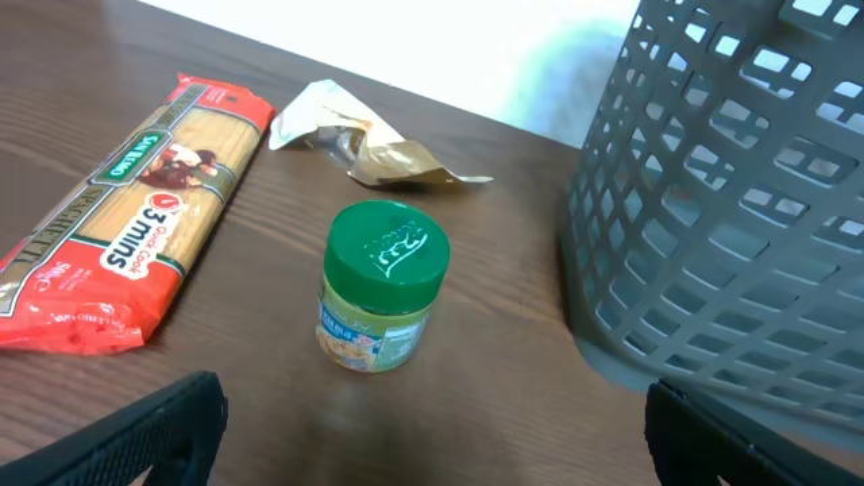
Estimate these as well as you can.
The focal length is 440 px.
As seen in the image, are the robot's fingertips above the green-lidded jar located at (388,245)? no
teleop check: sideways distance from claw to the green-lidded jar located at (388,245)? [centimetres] left 2.4
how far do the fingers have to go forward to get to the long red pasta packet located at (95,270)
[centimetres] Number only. 13.2
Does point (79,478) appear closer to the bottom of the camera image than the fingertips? yes
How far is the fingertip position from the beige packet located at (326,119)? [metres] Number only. 0.359
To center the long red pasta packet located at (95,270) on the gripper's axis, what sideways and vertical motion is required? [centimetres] left 18.2 and down 4.3
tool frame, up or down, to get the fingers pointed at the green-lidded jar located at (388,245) down
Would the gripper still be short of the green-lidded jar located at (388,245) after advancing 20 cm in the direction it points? no
